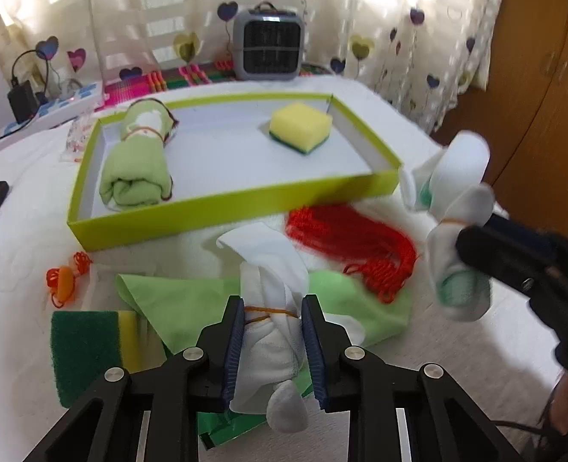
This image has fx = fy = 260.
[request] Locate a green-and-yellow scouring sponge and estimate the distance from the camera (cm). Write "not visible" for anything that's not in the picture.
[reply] x=92, y=355, 9.4 centimetres
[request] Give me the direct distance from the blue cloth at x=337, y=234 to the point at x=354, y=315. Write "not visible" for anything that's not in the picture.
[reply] not visible
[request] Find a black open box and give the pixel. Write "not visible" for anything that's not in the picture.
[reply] not visible
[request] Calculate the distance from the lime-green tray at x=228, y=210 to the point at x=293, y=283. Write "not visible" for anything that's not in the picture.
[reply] 7.8 centimetres
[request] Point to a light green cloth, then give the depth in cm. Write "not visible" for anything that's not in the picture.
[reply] x=185, y=308, 13.6 centimetres
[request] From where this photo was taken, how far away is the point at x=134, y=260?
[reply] 16.3 centimetres
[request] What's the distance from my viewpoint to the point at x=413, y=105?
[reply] 79.1 centimetres
